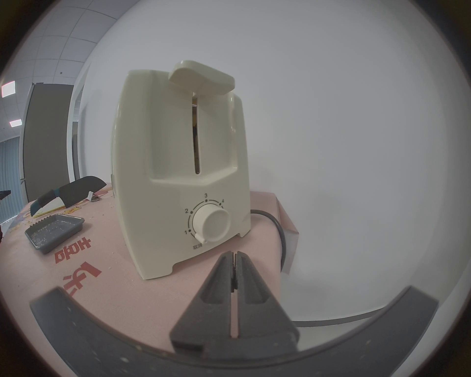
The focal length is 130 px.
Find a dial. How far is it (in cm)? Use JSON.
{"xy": [209, 223], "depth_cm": 9.2}
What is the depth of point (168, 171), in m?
0.084
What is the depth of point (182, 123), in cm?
8.7
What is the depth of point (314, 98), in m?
0.241
